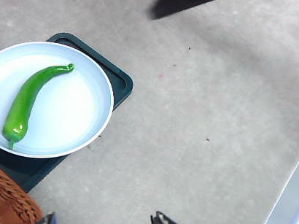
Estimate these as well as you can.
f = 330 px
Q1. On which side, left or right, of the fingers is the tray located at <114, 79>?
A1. right

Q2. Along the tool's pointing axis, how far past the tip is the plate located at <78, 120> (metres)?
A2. 0.358m

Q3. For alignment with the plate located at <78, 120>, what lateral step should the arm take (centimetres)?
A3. left: 4.0cm

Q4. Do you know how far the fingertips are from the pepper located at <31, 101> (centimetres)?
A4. 37.1cm

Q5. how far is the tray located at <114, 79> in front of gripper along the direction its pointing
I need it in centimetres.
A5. 42.4cm

